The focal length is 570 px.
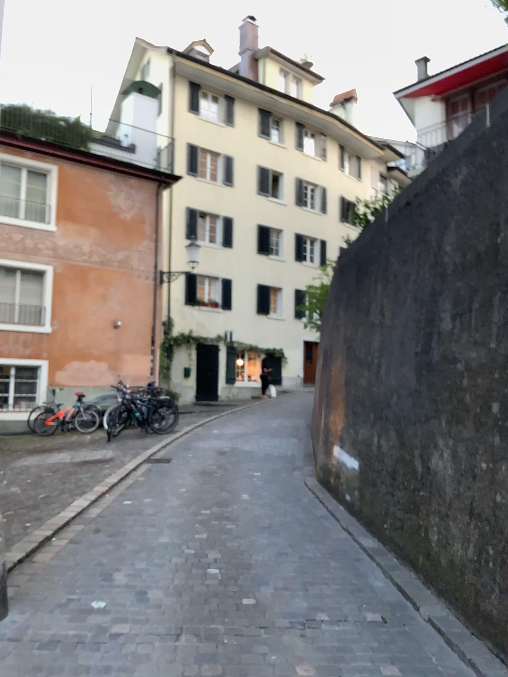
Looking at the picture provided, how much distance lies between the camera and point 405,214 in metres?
4.78

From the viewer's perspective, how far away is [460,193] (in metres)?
3.74

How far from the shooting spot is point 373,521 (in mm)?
4625

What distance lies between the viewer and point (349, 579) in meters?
3.73

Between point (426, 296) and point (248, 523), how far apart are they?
2398 millimetres

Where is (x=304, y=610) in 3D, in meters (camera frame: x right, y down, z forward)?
(0.29, 1.59, 3.24)

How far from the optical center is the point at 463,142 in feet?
12.4

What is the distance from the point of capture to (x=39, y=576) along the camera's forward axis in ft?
11.7

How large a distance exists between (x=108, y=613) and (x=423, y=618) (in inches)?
68.3

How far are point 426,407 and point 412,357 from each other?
17.9 inches

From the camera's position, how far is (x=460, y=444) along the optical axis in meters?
3.40

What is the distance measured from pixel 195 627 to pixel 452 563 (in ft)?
4.86

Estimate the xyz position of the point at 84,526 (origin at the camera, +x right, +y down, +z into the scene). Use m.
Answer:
(-1.39, 1.61, 4.70)

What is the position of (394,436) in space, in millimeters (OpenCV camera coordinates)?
(1102, 821, 4441)

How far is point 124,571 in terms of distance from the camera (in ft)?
12.1

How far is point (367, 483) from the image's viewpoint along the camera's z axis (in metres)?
4.88
